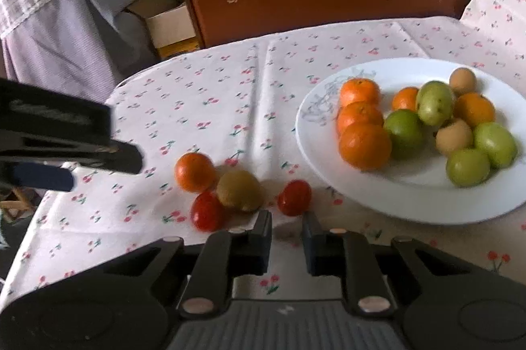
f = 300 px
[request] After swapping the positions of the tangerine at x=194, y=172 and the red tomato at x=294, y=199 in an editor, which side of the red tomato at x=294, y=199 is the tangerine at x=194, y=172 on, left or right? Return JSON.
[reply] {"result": "right"}
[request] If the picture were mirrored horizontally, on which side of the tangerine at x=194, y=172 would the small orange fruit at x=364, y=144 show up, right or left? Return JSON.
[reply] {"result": "left"}
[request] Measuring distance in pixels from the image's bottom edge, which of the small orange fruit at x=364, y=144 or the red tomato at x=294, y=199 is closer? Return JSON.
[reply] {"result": "the red tomato"}
